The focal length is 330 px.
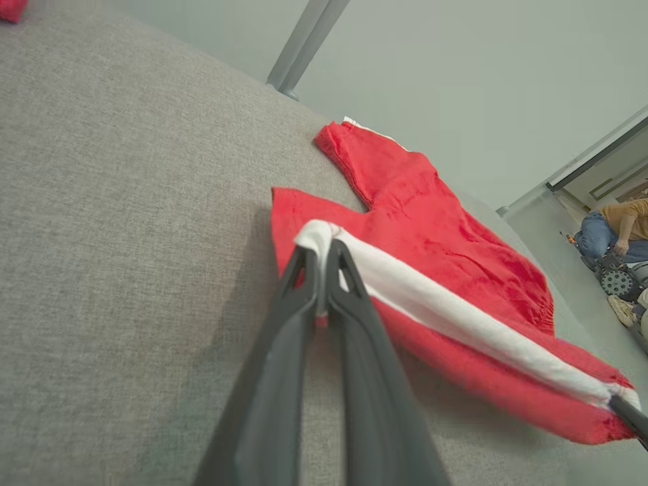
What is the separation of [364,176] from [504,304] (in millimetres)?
170

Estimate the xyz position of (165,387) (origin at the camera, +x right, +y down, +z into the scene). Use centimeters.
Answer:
(-6.0, 5.5, 12.2)

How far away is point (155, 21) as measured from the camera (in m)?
0.502

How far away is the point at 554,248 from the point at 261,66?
254.6cm

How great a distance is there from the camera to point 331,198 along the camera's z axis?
260 millimetres

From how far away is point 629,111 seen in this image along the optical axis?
932 millimetres

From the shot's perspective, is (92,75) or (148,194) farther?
(92,75)

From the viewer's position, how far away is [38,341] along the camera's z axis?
0.106 m

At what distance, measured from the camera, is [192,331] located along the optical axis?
139mm

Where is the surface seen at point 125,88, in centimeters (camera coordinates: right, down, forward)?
(-12.5, -9.7, 19.6)

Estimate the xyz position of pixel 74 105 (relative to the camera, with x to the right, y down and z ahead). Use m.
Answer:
(-0.134, -0.074, 0.164)

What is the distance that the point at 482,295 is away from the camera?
0.287m

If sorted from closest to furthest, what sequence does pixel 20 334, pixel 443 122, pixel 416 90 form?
pixel 20 334 → pixel 416 90 → pixel 443 122

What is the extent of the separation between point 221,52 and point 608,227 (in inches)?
115.25

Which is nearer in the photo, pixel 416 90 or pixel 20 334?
pixel 20 334

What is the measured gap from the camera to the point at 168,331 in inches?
5.22

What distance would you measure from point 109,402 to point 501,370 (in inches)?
7.59

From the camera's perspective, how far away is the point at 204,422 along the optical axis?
0.407 feet

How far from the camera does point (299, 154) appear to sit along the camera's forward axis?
275mm

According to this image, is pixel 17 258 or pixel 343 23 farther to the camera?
pixel 343 23

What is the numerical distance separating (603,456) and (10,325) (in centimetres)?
45.9

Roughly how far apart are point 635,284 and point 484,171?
80.34 inches

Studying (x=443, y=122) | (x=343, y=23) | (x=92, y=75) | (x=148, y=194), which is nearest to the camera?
(x=148, y=194)
